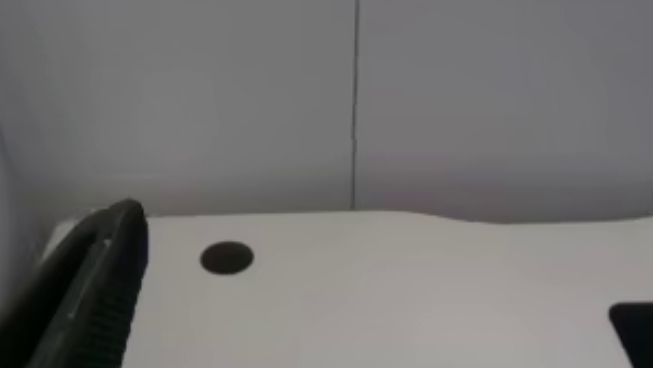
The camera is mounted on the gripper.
Question: Looking at this photo, what's the depth of the spot at (85, 46)? Answer in millimetres.
Answer: 761

Question: Please report the distance between the lens and the spot at (503, 44). Answer in millimetres.
Answer: 783

Question: Depth of the spot at (410, 7) from the viewer? Answer in millimetres.
Answer: 760

